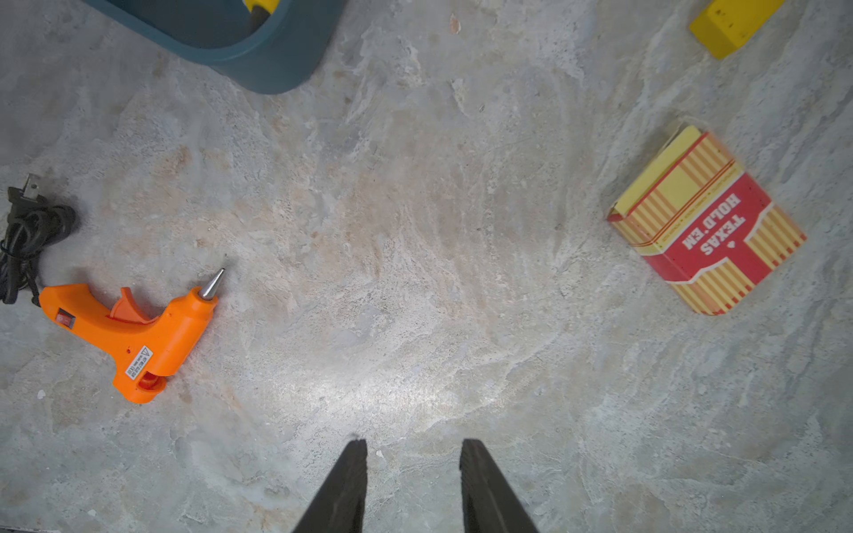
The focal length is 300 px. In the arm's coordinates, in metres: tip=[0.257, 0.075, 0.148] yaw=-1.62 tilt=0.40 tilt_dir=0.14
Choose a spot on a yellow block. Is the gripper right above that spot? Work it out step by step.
Yellow block: at (734, 23)
Spot straight below the gripper: (430, 338)
Offset right in the picture ≈ 0.183 m
Offset up in the picture ≈ 0.192 m
Picture right, in the arm's axes = (cos(yaw), sin(yaw)) = (cos(-1.62), sin(-1.62)) = (-0.049, -0.999)
Picture up, in the arm's axes = (-sin(yaw), cos(yaw)) = (0.999, -0.049)
Move = offset right * picture right + offset up * picture up = 0.183 * (-0.049, -0.999) + 0.192 * (0.999, -0.049) = (0.183, -0.192) m
New position = tip + move = (0.257, 0.075) + (0.183, -0.192) = (0.440, -0.117) m
Distance to move = sqrt(0.183^2 + (-0.192)^2) = 0.265 m
Lined up (within 0.02 m)? 0.265 >= 0.02, so no
